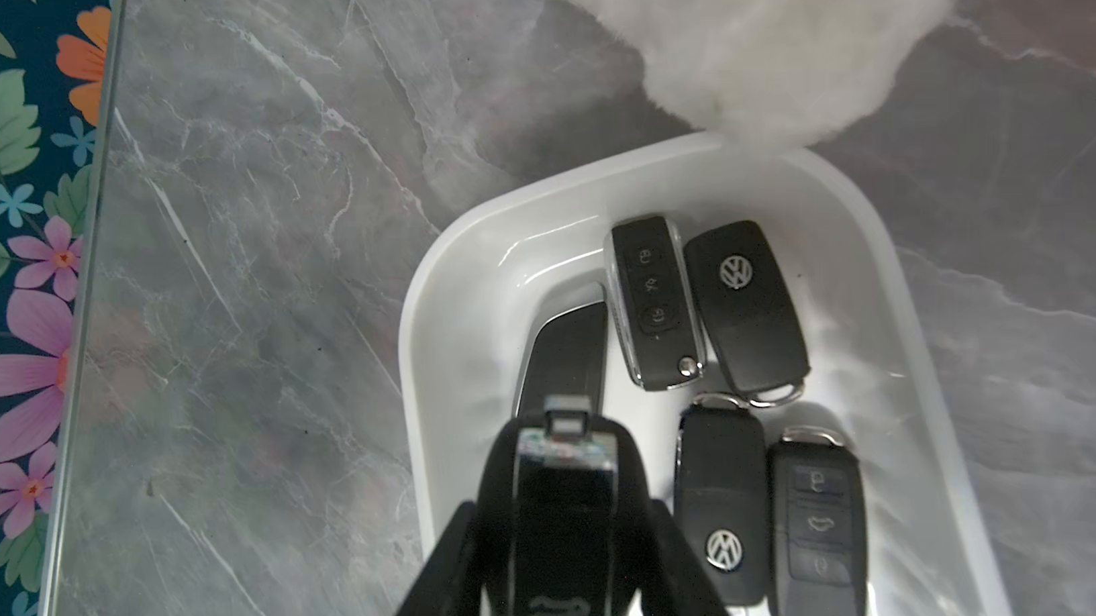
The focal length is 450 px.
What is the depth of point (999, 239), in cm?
17.1
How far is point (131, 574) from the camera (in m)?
0.282
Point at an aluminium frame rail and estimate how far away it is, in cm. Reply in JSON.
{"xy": [87, 294], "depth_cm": 32.3}
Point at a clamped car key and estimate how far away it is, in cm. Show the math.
Location: (555, 539)
Opposite edges: (510, 539), (613, 538)
Size in the image = √((613 - 510)² + (539 - 538)²) = 103 px
Actual size ≈ 1.8 cm
Distance from the camera = focal length · actual size / size in the image = 450 · 1.8 / 103 = 7.9 cm
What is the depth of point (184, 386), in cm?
28.3
